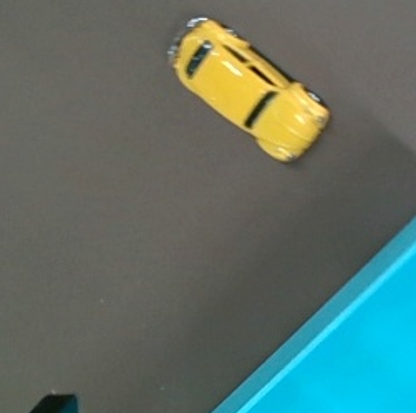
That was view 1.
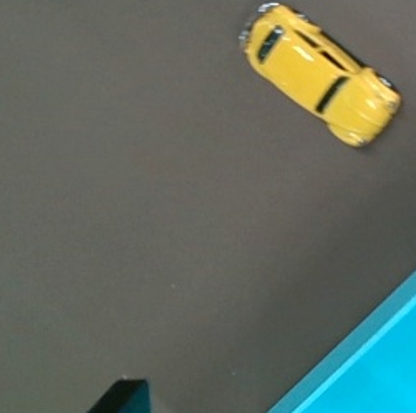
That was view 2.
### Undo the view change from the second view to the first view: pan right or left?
left

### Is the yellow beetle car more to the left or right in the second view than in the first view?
right

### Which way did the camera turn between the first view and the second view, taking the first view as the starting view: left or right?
left

